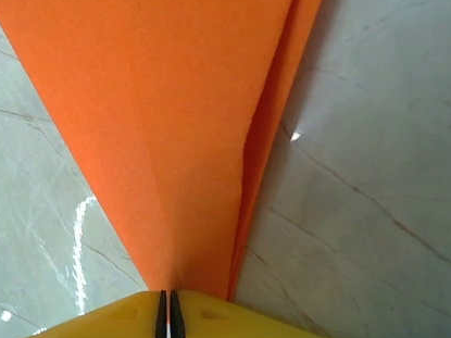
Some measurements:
from the fingertips, is the paper at (168, 51) under 12 centimetres away
Return a boolean. true
